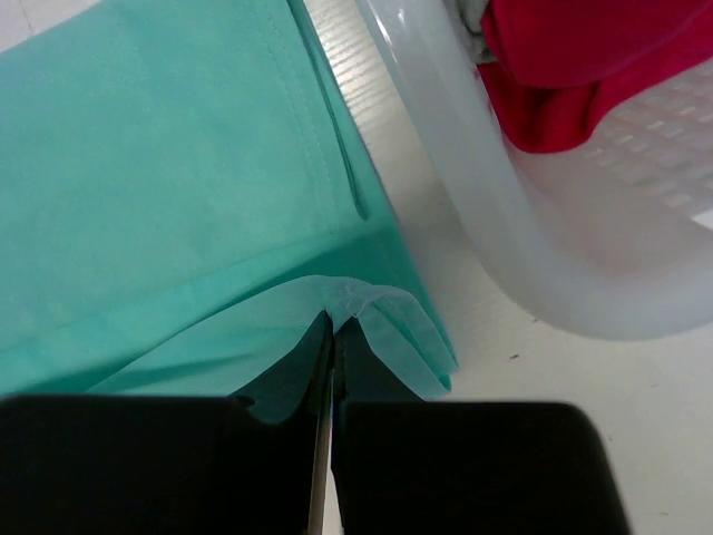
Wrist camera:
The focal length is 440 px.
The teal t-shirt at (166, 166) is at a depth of 19.3 cm.
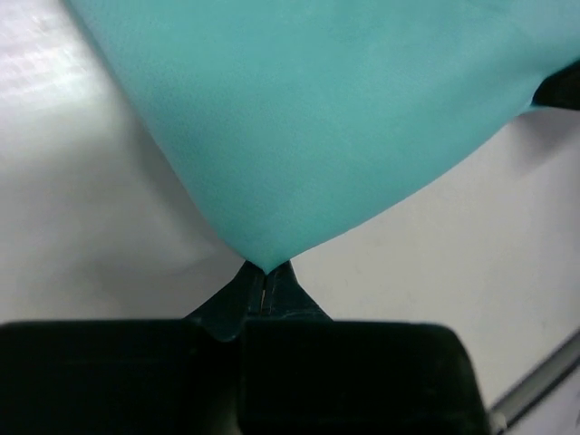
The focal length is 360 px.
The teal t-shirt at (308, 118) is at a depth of 14.5 cm.
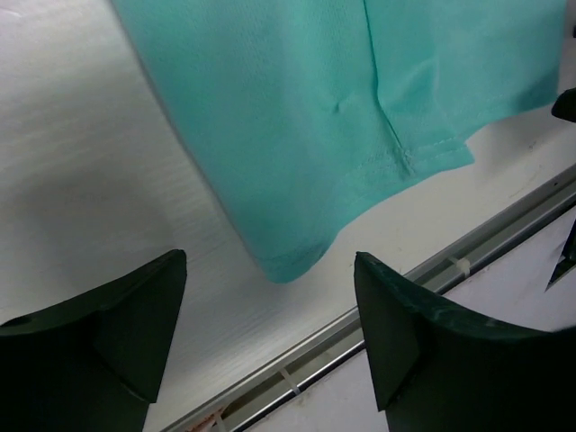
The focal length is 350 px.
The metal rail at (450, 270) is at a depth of 26.9 cm.
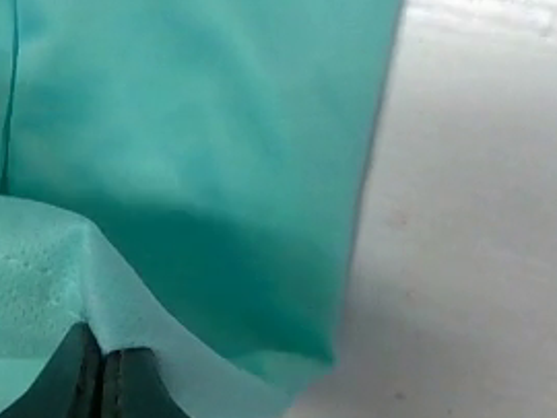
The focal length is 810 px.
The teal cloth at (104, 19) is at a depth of 23.9 cm.
